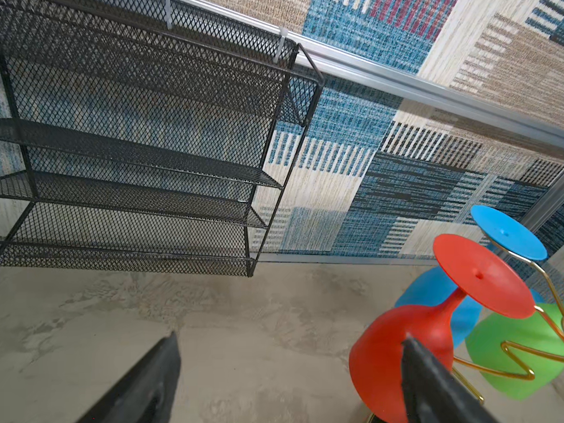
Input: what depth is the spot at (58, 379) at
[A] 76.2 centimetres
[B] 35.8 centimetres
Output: B
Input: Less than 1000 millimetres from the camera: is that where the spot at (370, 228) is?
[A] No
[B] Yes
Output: B
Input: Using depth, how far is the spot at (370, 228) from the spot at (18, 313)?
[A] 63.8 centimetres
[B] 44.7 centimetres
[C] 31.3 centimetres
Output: A
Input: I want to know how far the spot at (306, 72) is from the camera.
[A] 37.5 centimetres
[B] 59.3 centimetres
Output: A
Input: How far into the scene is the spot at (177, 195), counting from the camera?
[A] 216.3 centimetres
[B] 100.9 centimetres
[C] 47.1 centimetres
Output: C
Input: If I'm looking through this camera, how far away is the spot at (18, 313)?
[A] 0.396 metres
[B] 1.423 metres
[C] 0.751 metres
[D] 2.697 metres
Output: A
